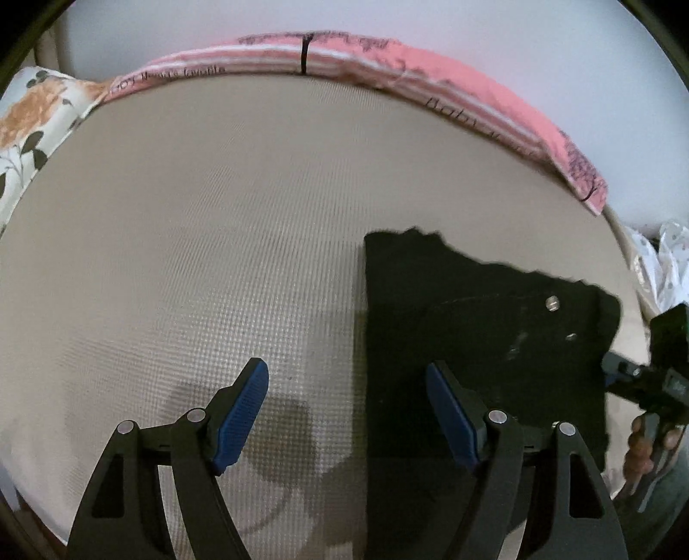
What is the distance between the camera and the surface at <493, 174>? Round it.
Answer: Maybe 29 centimetres.
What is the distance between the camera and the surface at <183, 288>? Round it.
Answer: Maybe 16 centimetres.
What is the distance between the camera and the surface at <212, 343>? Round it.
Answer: Maybe 15 centimetres.
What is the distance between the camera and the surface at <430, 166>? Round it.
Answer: Maybe 25 centimetres.
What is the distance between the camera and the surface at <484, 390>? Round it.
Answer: Maybe 13 centimetres.
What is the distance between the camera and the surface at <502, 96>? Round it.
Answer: Maybe 27 centimetres.
